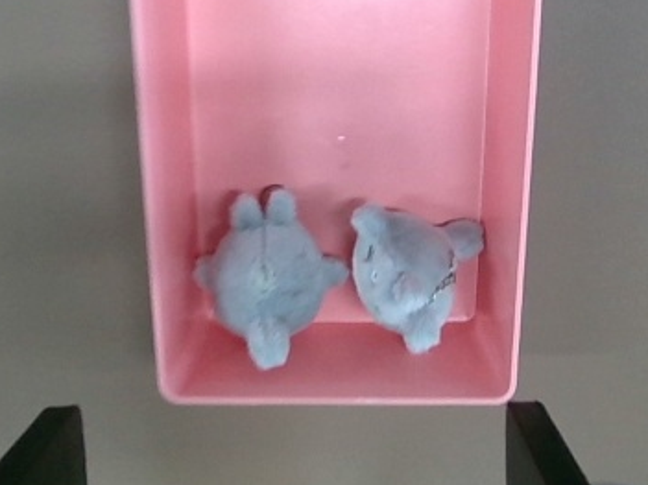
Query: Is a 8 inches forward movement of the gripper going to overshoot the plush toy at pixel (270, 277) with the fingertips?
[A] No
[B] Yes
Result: [A] No
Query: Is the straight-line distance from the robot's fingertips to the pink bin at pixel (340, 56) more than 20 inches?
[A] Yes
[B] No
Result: [B] No
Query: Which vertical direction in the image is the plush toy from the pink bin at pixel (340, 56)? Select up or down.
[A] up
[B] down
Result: [B] down
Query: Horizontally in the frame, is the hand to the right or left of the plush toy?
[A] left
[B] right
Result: [B] right
